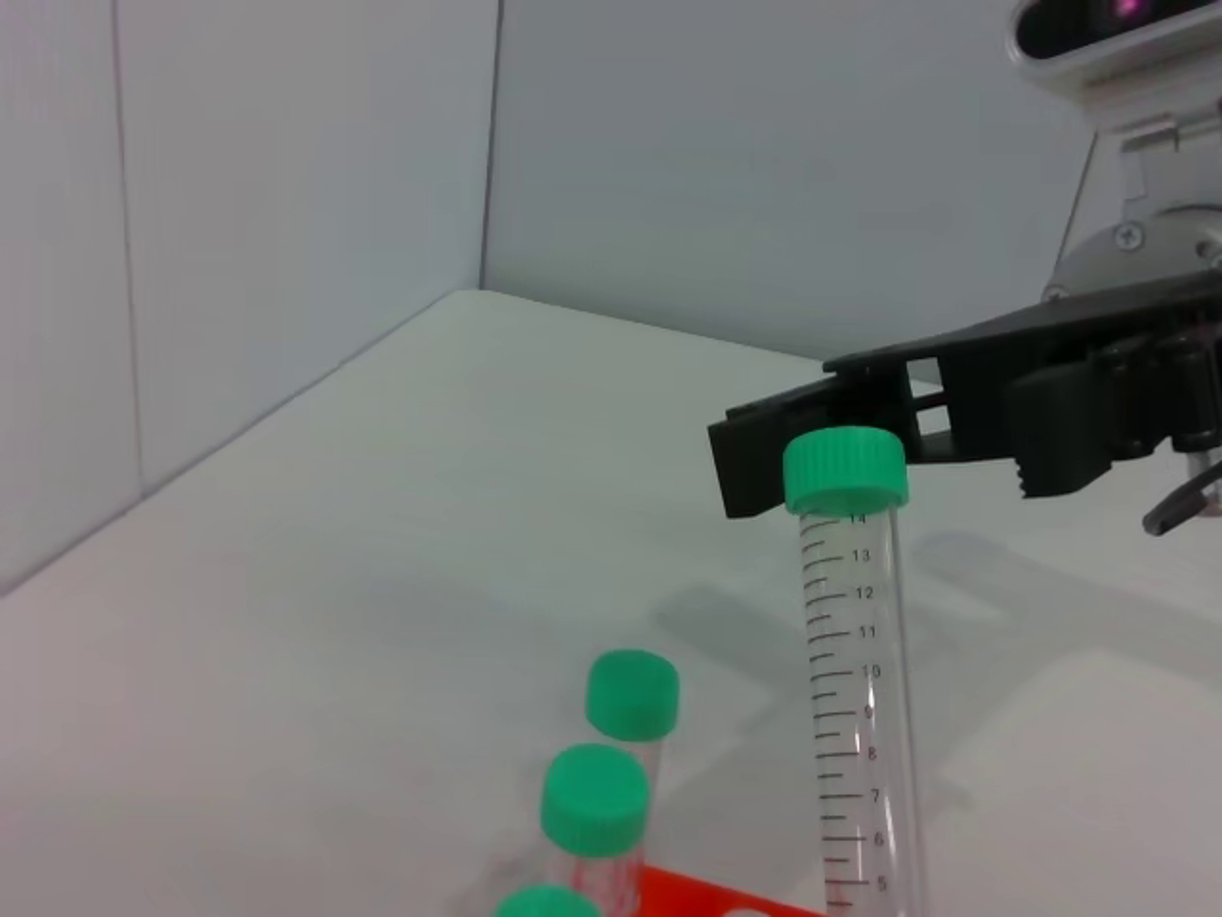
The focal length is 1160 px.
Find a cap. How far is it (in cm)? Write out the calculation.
Location: (596, 788)
Endpoints: (594, 746), (594, 856)
Apparent size = 856 − 746 = 110 px
True size ≈ 2.1 cm
Distance from the camera = focal length × true size / apparent size = 1160 × 2.1 / 110 = 22.1 cm
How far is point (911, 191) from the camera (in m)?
0.707
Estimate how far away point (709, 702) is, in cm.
44.1
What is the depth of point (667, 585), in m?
0.507
